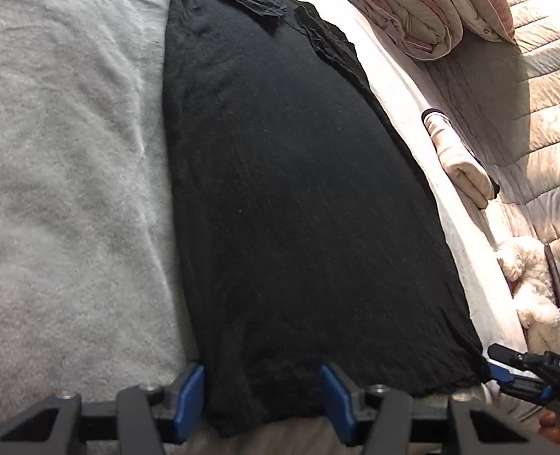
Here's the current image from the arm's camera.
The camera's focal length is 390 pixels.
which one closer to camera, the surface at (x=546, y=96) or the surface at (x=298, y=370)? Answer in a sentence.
The closer one is the surface at (x=298, y=370).
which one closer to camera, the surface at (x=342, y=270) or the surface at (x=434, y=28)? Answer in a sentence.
The closer one is the surface at (x=342, y=270).
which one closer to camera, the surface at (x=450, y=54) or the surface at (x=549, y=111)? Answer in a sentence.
The closer one is the surface at (x=549, y=111).
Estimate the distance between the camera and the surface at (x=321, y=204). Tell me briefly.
About 275 mm.
